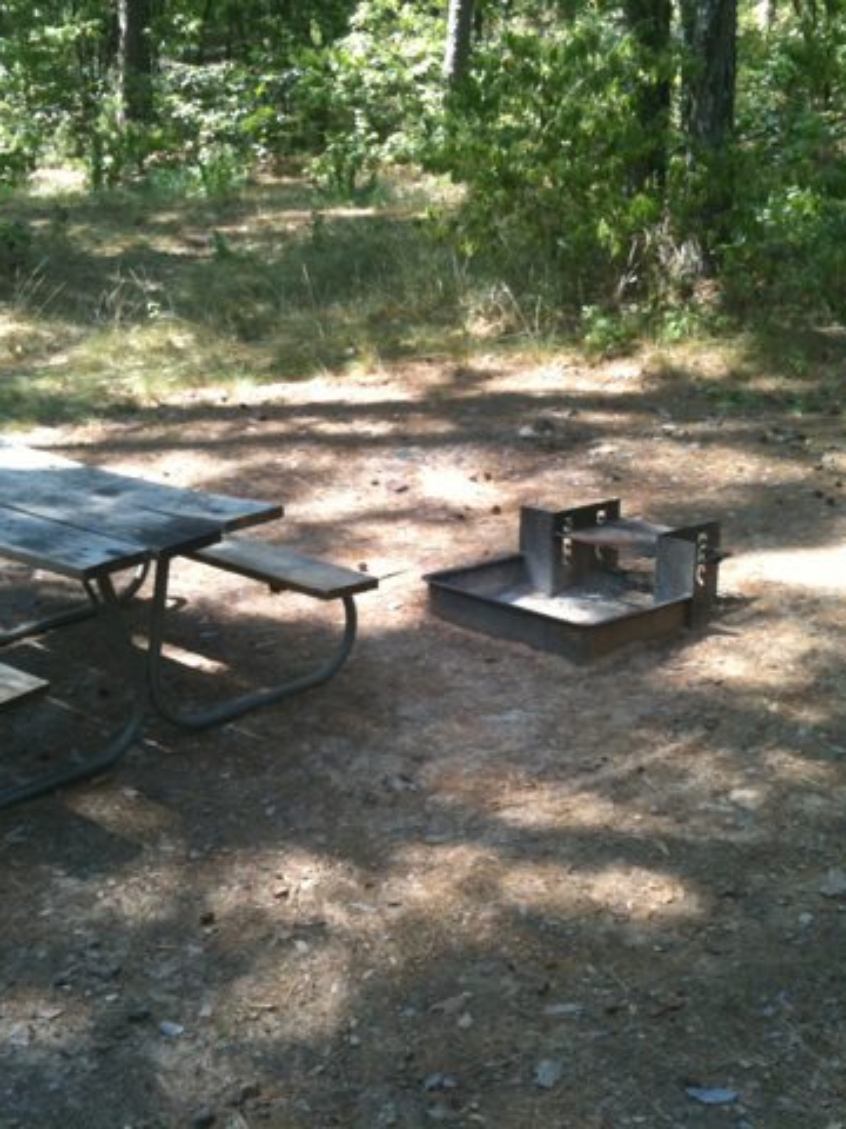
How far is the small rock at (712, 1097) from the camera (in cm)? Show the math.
Opposite edges: (688, 1096), (738, 1096)
Real span ≈ 10.3 cm
Apparent span = 738 − 688 = 50 px
Focal length ≈ 1500 px
Depth = focal length × real span / apparent span = 1500 × 10.3 / 50 = 309.0 cm
